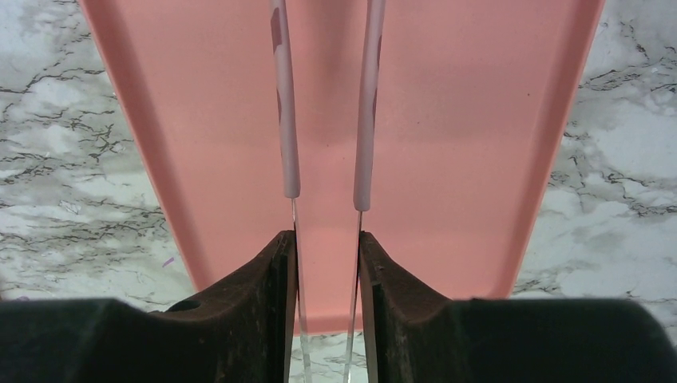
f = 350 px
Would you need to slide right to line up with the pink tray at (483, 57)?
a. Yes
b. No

a. Yes

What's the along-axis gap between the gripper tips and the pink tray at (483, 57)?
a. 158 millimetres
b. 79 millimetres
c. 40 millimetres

b. 79 millimetres

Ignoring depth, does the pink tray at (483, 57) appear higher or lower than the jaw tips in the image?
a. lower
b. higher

b. higher

